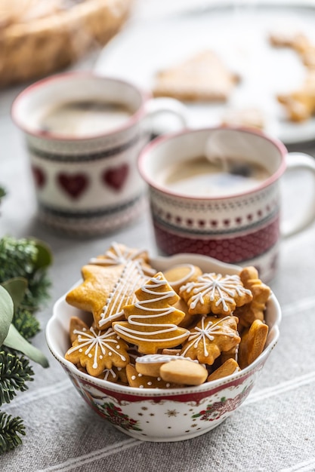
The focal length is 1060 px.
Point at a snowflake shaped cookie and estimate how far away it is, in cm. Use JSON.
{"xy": [215, 294], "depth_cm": 64.5}
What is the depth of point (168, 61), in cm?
111.5
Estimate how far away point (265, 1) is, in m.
1.194
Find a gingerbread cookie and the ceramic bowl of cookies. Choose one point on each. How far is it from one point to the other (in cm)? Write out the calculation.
Gingerbread cookie: at (197, 79), depth ≈ 104.1 cm
Ceramic bowl of cookies: at (164, 340), depth ≈ 62.7 cm
Gap across the image ≈ 21.9 cm
Depth gap = 104.1 − 62.7 = 41.4 cm
Distance = √(gap across the image² + depth gap²) = √(21.9² + 41.4²) = 46.8 cm
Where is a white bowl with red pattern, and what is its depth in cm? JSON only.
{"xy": [155, 401], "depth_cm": 61.4}
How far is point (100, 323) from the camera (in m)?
0.651
